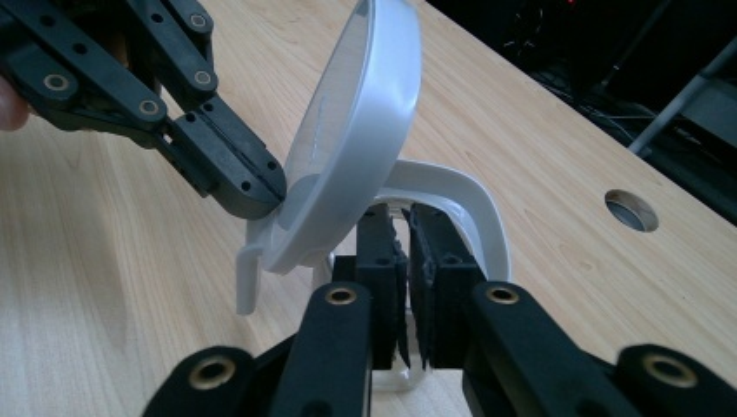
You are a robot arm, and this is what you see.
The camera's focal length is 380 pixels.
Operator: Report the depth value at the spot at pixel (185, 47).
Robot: 129 mm
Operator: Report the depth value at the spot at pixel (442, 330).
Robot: 77 mm
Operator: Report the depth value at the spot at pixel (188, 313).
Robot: 215 mm
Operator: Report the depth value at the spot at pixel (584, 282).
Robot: 280 mm
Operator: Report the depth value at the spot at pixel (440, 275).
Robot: 75 mm
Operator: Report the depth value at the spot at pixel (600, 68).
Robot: 1625 mm
